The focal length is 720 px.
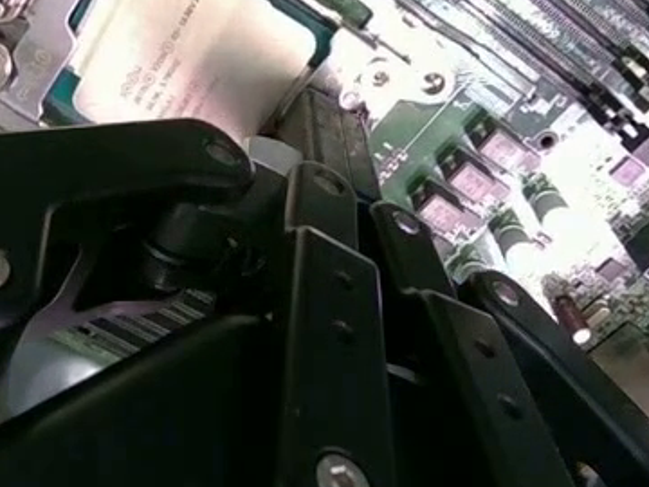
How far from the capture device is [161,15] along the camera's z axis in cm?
13.9

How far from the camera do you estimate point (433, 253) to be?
0.12m

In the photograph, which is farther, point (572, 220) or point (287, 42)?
point (572, 220)

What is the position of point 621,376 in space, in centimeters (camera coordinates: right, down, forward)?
(7.7, 3.4, 19.7)

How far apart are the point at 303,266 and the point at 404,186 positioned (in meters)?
0.09

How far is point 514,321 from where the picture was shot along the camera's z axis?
112 mm

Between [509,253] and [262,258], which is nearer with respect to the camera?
[262,258]

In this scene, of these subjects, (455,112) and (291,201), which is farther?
(455,112)

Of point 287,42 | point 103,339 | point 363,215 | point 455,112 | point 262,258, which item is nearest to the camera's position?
point 262,258

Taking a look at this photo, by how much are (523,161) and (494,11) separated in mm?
38

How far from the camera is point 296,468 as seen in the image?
64 mm

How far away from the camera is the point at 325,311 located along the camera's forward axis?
84mm

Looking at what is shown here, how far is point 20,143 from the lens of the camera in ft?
0.29

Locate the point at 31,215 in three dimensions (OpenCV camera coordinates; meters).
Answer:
(-0.033, -0.003, 0.079)

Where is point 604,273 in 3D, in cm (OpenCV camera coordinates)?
(7.2, 0.7, 19.3)

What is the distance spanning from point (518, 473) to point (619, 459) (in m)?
0.03

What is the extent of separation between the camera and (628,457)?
98 millimetres

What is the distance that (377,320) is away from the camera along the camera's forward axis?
0.09m

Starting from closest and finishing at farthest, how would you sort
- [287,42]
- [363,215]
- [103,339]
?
1. [363,215]
2. [287,42]
3. [103,339]

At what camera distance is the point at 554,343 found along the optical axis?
11.2 centimetres

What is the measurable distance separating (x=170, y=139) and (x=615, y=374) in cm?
14.6
